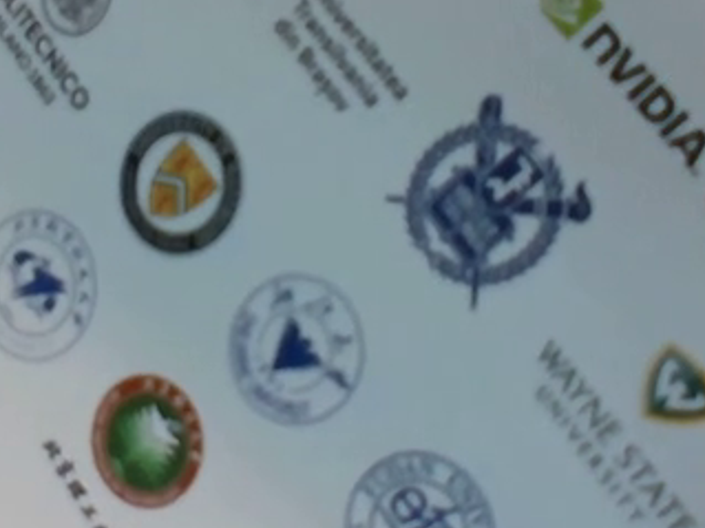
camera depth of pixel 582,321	0.139 m.
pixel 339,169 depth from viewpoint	0.153 m.
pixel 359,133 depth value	0.152 m.
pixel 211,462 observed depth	0.158 m.
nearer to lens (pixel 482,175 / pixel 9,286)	Pixel 482,175.
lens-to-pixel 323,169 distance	0.154 m.
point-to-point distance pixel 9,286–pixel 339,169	0.050 m.
